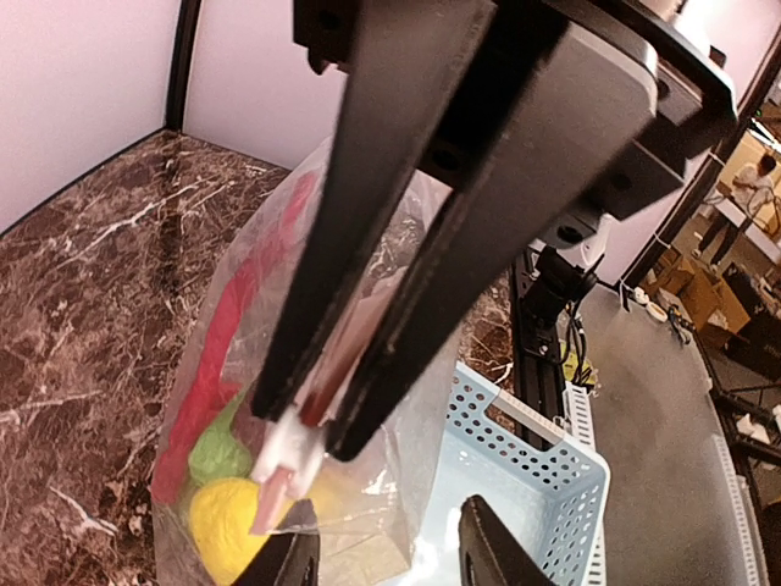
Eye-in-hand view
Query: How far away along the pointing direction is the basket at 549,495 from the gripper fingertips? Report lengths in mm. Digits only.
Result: 207
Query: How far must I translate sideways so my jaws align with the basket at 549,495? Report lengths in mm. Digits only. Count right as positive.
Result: 179
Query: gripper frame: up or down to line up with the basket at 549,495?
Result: down
